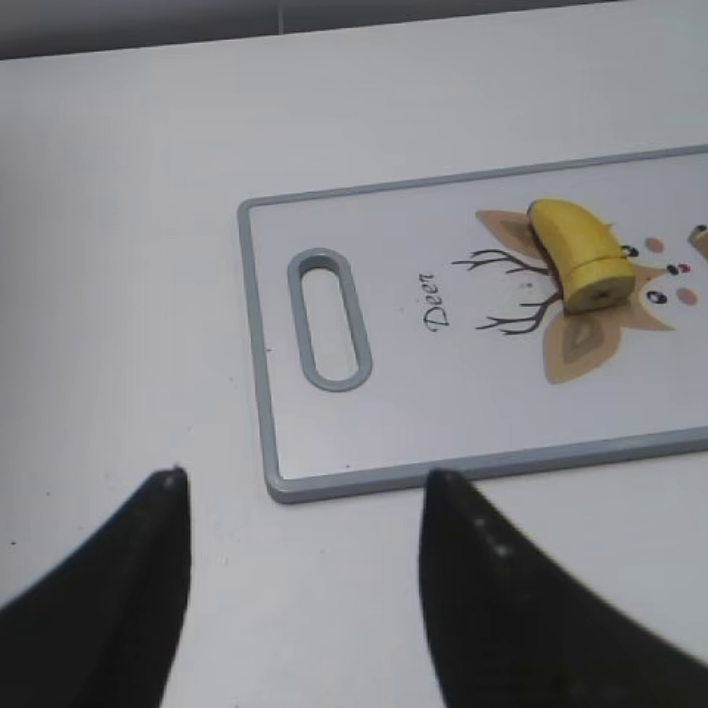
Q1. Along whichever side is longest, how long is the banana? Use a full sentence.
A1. The true length of the banana, not its pixel size, is 0.069 m.

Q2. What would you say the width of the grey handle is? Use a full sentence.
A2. The estimated width of the grey handle is 0.039 m.

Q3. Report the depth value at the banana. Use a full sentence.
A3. The banana has a depth from the camera of 0.398 m.

